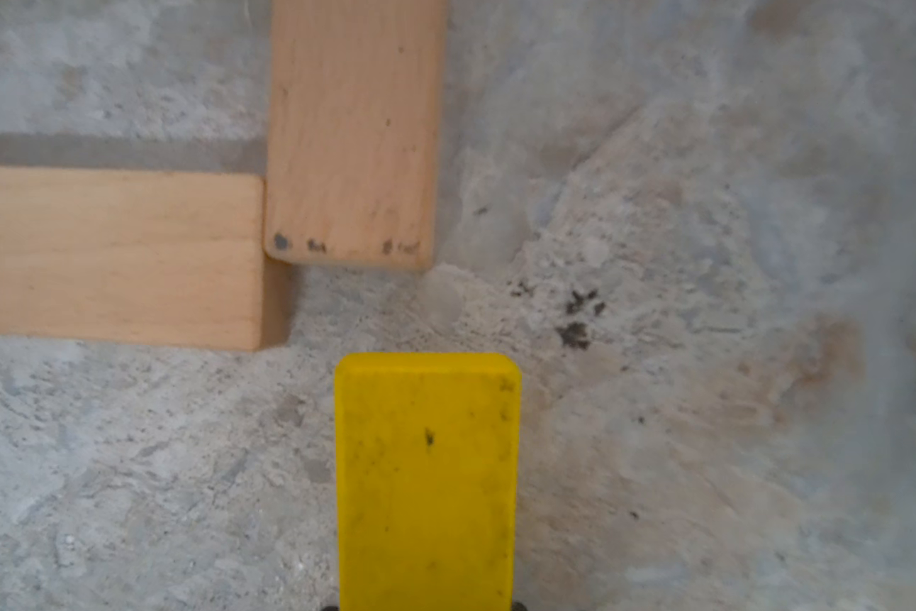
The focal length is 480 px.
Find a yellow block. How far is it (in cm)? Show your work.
Location: (458, 477)
Endpoints: (339, 553), (512, 553)
Size in pixels = 512 − 339 = 173 px
Real size ≈ 2.8 cm
Depth = focal length × real size ÷ size in pixels = 480 × 2.8 ÷ 173 = 7.8 cm
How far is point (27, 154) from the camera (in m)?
0.10
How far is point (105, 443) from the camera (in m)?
0.11
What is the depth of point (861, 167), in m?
0.09
